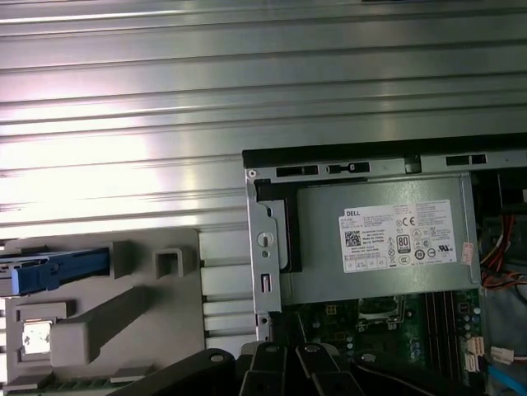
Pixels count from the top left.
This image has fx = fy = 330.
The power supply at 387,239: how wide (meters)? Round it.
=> 0.08 m
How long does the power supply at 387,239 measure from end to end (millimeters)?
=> 121 mm
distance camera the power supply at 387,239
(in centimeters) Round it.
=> 22 cm
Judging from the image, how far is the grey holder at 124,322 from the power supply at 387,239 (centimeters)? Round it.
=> 25 cm
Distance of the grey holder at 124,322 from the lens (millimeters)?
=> 306 mm
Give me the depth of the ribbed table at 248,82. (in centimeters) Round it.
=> 38 cm
